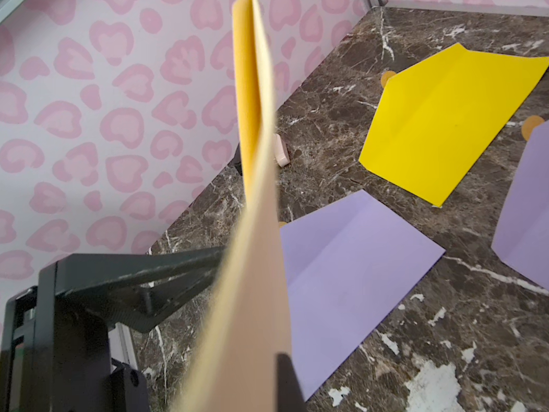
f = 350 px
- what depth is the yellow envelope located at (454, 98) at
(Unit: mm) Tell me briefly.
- Along the camera's viewing axis, the yellow envelope located at (454, 98) is 458 millimeters out.
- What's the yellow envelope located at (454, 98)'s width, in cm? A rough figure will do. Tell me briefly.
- The yellow envelope located at (454, 98) has a width of 14 centimeters.
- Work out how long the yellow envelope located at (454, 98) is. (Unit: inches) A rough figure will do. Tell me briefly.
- The estimate for the length of the yellow envelope located at (454, 98) is 8 inches.
